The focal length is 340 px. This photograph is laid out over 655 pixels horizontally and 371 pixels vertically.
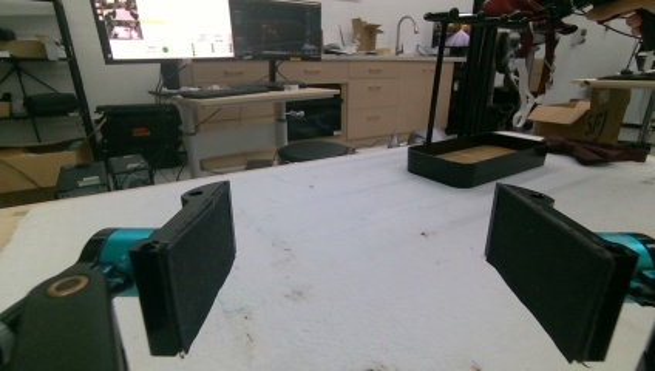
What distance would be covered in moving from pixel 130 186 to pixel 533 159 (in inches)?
59.27

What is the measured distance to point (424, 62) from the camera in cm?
293.1

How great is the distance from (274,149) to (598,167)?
1.751 meters

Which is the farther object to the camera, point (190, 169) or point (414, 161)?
point (190, 169)

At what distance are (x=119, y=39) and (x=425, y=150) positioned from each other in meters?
1.435

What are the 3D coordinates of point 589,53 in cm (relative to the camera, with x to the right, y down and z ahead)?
(249.3, -126.3, 316.9)

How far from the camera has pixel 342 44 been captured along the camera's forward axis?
281.2 centimetres

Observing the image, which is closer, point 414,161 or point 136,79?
point 414,161

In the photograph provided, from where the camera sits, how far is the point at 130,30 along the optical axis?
139.0 centimetres

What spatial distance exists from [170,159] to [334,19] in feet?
5.616

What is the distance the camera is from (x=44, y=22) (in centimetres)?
220.1

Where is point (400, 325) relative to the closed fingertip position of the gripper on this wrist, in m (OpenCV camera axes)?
(0.033, 0.074, 0.082)

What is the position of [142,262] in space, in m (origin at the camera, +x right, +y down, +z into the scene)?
(-0.035, 0.014, 0.062)

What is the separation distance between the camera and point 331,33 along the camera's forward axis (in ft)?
8.990

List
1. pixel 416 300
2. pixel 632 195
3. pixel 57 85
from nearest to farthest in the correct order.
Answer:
pixel 416 300
pixel 632 195
pixel 57 85

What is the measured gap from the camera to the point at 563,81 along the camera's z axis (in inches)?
132.12

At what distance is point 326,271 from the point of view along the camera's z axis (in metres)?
0.250

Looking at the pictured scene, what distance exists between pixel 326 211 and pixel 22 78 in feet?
9.540

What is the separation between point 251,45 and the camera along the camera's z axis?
176.2 centimetres

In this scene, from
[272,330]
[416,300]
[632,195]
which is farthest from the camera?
[632,195]

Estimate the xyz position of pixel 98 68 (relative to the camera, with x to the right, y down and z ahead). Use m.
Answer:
(-1.638, -0.835, 2.372)

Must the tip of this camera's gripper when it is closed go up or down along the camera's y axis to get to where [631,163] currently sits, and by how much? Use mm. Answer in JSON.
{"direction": "up", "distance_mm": 46}

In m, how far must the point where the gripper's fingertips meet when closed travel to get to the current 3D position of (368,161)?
0.463

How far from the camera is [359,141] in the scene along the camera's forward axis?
2829mm

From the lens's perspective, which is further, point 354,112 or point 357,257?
point 354,112

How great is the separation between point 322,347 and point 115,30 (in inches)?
64.37

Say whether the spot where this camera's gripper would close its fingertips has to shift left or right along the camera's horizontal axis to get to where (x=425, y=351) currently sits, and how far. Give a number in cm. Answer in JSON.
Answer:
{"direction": "right", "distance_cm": 4.2}
